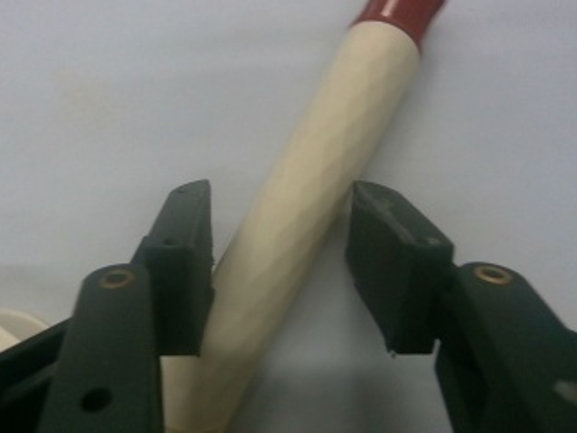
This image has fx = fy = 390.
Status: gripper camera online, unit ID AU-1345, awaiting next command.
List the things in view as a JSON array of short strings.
["cream rod with a dark red end", "two black gripper jaws", "pale surface", "part of a pale curved-rimmed object"]
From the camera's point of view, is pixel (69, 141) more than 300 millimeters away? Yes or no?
No
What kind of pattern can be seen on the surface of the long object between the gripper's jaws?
It has a faint pattern of diamond-shaped facets.
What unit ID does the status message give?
The unit ID is AU-1345.
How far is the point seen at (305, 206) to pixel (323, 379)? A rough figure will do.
45 millimeters
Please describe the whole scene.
A cream rod with a dark red end lies diagonally across a pale surface. Two black gripper jaws reach in from the bottom, one on each side of the rod. Part of a pale object with a curved rim shows at the lower left edge.
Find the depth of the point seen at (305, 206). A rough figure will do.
93 millimeters
